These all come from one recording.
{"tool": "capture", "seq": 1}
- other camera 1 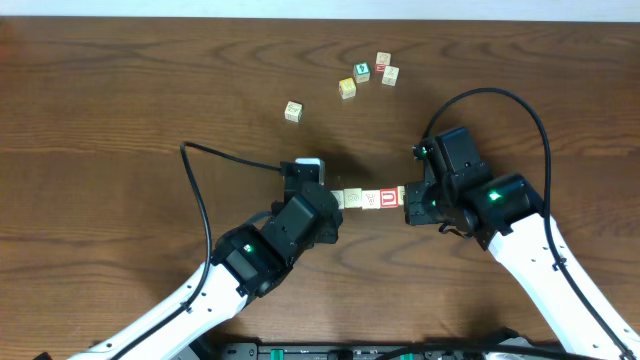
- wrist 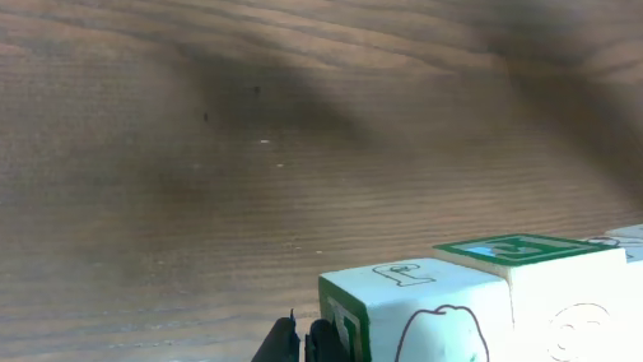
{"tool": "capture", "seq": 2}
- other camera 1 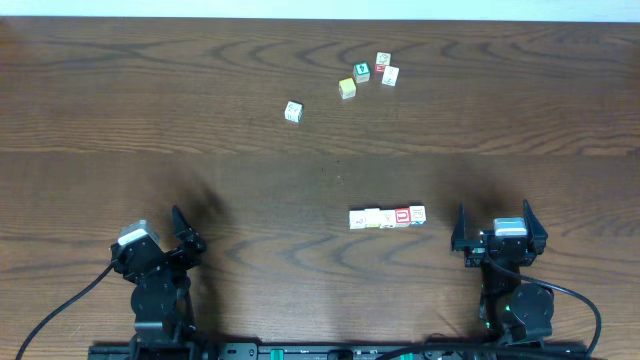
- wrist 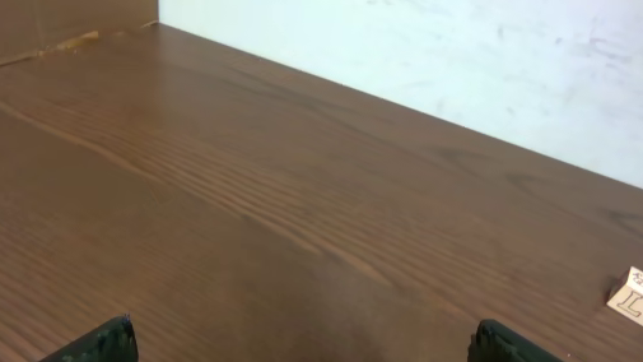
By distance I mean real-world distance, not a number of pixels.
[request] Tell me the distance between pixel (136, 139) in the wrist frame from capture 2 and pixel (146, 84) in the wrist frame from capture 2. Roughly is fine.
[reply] 130 millimeters.
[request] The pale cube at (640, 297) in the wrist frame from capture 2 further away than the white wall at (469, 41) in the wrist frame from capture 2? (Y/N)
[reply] N.
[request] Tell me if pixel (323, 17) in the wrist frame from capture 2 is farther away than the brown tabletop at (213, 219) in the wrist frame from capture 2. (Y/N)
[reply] Y.
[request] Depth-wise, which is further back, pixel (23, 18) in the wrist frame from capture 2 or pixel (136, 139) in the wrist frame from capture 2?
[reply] Pixel (23, 18) in the wrist frame from capture 2.
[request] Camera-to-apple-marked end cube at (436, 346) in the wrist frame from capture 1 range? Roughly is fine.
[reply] 78 millimeters.
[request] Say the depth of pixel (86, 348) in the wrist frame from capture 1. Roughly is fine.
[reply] 195 millimeters.
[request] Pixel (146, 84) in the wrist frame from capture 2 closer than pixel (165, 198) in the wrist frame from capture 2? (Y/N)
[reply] N.
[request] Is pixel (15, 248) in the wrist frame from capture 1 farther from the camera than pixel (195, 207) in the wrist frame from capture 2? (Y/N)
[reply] N.
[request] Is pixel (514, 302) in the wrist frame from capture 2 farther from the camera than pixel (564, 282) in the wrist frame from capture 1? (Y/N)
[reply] Y.
